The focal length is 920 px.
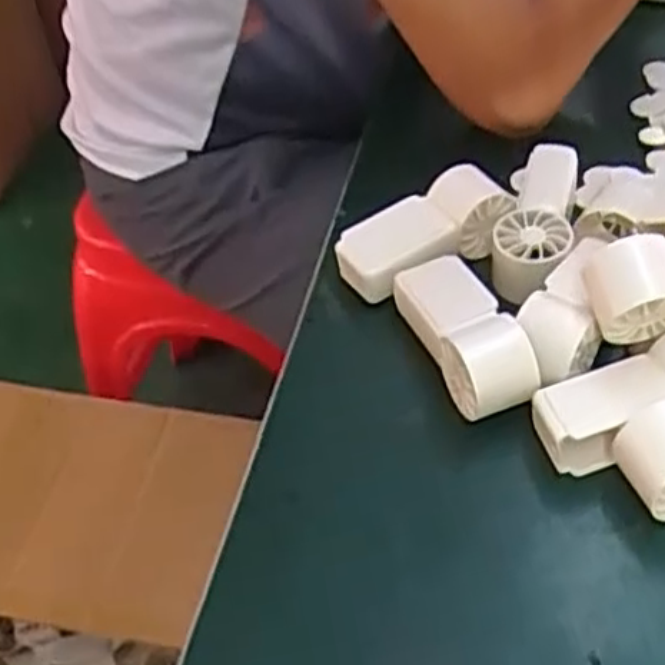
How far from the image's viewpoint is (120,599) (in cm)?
71.2

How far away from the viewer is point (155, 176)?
73.3 centimetres

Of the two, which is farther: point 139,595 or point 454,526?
point 139,595

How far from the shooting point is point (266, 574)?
364mm

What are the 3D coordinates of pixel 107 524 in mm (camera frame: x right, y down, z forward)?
(-179, 154, 750)

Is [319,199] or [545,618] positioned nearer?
[545,618]

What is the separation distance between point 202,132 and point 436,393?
13.68 inches

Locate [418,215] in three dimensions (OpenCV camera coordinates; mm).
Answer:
(45, -61, 478)

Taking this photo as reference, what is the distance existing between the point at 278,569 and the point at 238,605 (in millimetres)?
21

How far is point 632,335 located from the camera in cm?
38.7

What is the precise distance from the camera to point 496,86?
1.706 ft

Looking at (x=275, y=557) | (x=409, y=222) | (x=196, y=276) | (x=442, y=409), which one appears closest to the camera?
(x=275, y=557)

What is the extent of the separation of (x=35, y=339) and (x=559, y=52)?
108.2 cm

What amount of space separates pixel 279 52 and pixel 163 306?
337mm

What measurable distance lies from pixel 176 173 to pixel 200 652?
1.509 ft

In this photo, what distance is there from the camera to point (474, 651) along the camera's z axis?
33.0 centimetres

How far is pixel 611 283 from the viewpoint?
375mm

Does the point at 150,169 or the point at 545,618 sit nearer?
the point at 545,618

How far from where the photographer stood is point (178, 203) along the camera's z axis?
2.415 feet

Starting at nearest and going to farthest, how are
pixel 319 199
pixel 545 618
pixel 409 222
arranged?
pixel 545 618, pixel 409 222, pixel 319 199

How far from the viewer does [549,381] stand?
38.5cm

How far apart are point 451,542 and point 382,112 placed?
15.06 inches

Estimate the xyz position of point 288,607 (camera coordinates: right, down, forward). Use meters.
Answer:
(-0.017, 0.105, 0.353)
